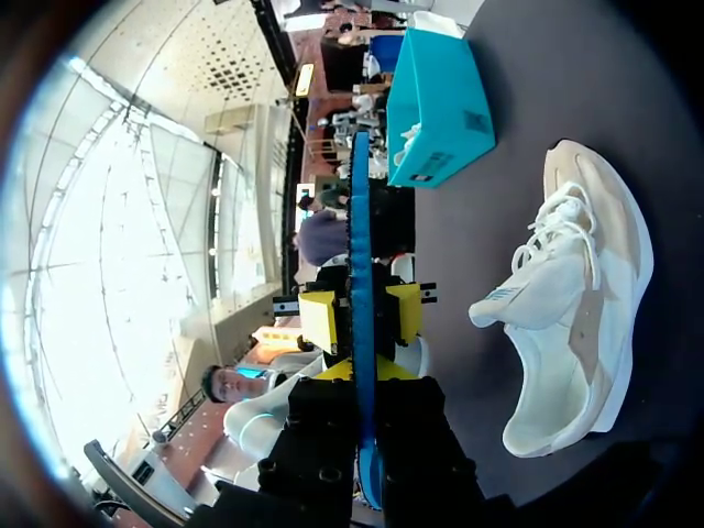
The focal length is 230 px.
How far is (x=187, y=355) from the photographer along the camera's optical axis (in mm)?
3821

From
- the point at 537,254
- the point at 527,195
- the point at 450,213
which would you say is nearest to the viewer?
the point at 537,254

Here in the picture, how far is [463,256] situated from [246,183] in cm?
684.8

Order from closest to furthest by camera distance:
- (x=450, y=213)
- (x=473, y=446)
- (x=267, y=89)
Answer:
1. (x=473, y=446)
2. (x=450, y=213)
3. (x=267, y=89)

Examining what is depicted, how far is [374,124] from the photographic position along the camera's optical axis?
3.937 meters

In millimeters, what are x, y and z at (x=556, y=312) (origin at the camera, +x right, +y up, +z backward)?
(100, -22, -91)

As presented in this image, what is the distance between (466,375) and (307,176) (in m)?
7.511

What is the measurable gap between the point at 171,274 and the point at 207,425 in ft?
11.130

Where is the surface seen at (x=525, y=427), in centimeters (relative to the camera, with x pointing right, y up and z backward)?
(13.3, -13.1, -12.6)

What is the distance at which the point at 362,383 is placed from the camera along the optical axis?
76 mm

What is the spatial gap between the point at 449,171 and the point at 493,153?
0.532ft

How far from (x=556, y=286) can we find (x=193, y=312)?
20.229ft

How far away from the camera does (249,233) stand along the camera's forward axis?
20.227 feet

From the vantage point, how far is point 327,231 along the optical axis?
206.7 centimetres

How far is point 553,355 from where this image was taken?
0.153 metres

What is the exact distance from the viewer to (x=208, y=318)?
4864mm

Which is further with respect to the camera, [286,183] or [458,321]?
[286,183]

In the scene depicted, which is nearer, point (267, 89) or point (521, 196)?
point (521, 196)

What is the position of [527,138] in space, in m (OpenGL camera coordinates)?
(0.229, 0.190, -0.231)

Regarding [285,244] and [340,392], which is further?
[285,244]

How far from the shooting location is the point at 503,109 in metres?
0.266

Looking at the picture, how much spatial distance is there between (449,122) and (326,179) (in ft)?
23.598

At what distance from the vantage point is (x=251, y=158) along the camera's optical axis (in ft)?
17.911
